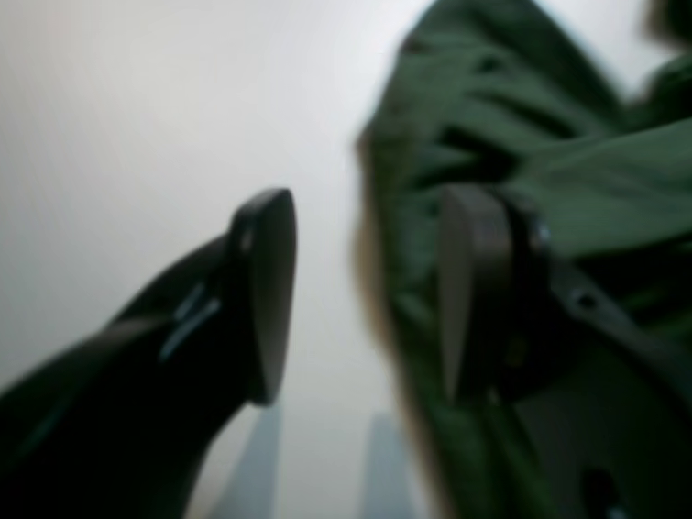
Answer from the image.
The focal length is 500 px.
Find the distance between the spot at (x=505, y=78) and the camera.
a) 20.7 cm
b) 41.2 cm
a) 20.7 cm
Straight-line distance, the spot at (x=505, y=78) to the spot at (x=142, y=235)?
a) 31.5 cm
b) 3.7 cm
c) 15.5 cm
d) 7.6 cm
c) 15.5 cm
Is the spot at (x=26, y=160) nearer than 20 cm to the camera or not?
a) No
b) Yes
b) Yes
What is the depth value of the spot at (x=0, y=342)?
a) 9.3 cm
b) 14.6 cm
b) 14.6 cm
I'm trying to figure out if the spot at (x=548, y=408) or the spot at (x=454, y=479) is closer to the camera. Which?
a) the spot at (x=548, y=408)
b) the spot at (x=454, y=479)
a) the spot at (x=548, y=408)
Kindly provide the distance between the spot at (x=26, y=160) and the spot at (x=0, y=342).
a) 3.2 cm
b) 5.5 cm
b) 5.5 cm
please estimate depth for the spot at (x=306, y=358)
a) 8.1 cm
b) 3.9 cm
c) 17.0 cm
c) 17.0 cm
I'd like the distance from the camera to the spot at (x=142, y=235).
a) 16.4 cm
b) 31.1 cm
a) 16.4 cm
